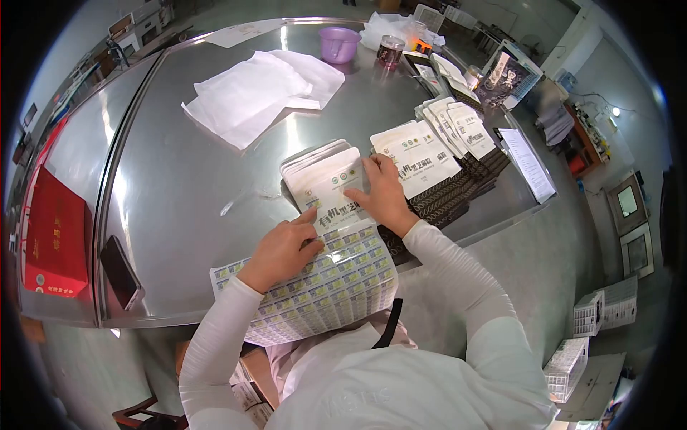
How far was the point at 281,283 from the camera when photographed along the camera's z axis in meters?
0.32

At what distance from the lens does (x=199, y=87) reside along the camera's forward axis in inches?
19.02

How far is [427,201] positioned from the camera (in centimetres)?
42.0

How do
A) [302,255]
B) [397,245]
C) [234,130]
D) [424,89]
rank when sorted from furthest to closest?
[424,89], [234,130], [397,245], [302,255]

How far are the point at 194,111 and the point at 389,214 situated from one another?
0.56m

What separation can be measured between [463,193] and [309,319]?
413 millimetres

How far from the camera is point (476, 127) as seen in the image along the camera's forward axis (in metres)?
0.53

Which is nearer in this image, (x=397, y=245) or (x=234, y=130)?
(x=397, y=245)

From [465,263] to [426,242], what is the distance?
73 millimetres

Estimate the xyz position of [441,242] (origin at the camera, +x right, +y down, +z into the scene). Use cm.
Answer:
(15.2, 3.3, 31.3)

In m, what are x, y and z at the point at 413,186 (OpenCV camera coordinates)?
(0.146, -0.072, 0.434)

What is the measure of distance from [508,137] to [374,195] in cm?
67.6

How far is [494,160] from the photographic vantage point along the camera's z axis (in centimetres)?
48.7

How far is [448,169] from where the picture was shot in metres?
0.47

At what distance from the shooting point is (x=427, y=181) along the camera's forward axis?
0.44 metres

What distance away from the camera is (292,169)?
0.37 metres

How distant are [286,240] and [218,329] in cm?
15.1

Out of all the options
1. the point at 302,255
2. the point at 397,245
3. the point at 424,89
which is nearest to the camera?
the point at 302,255

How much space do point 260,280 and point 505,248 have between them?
1599 mm

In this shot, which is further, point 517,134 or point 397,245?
point 517,134

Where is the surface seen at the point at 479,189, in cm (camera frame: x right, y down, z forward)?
(34.3, -7.8, 47.2)

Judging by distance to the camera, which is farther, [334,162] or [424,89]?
[424,89]

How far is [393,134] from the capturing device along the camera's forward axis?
0.45 metres
